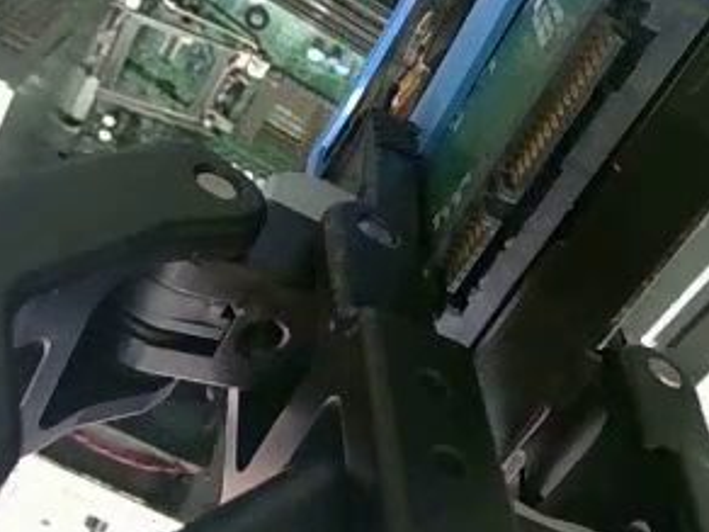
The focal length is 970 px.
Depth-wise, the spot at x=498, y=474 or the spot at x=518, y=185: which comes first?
The spot at x=498, y=474 is closer.
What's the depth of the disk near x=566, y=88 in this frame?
11.5cm or so.
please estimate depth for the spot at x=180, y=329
About 11.1cm.
